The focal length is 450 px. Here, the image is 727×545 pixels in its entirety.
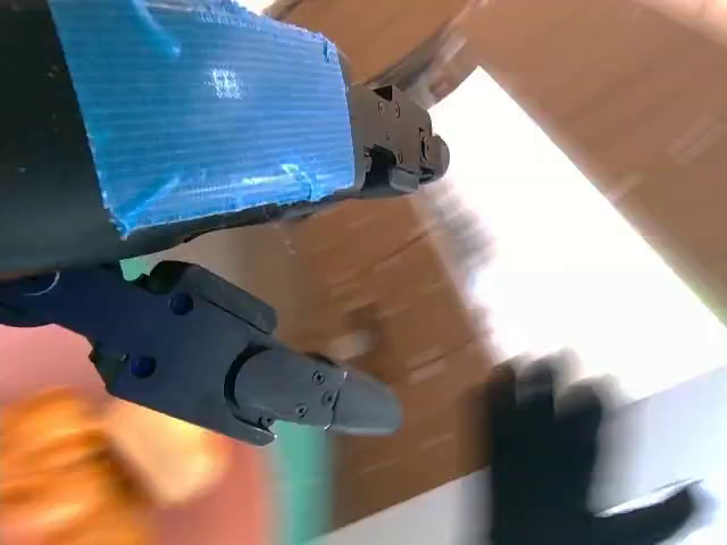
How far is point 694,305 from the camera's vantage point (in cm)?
158.0

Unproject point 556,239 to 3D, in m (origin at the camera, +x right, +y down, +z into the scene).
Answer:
(0.907, -0.170, 2.075)

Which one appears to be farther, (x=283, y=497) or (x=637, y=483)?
(x=637, y=483)

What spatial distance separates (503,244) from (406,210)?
0.668 m

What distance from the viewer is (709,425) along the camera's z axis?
2.445 feet

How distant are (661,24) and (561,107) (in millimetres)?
532

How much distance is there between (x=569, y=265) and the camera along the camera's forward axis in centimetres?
197.6

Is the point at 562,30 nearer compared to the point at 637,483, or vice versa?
the point at 637,483

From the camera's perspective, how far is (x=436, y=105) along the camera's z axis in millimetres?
3075

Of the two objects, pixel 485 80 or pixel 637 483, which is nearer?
pixel 637 483

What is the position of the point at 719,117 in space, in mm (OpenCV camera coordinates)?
(1358, -600, 1676)

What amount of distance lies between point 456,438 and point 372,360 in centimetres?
59.7

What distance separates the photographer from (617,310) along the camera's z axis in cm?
176.1

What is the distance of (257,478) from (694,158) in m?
1.989

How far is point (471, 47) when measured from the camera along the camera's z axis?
119.38 inches

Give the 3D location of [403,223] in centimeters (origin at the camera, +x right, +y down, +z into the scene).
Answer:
(24.6, -30.7, 262.5)

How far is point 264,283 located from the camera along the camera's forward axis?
230.6 centimetres

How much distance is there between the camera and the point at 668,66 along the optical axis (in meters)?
1.931

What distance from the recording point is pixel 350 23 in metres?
3.290

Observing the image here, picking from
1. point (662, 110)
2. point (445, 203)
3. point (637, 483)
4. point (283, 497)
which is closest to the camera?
point (283, 497)

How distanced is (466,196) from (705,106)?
3.609 feet

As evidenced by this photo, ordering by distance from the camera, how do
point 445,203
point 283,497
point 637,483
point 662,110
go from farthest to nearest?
1. point 445,203
2. point 662,110
3. point 637,483
4. point 283,497

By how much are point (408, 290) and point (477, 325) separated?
444 millimetres
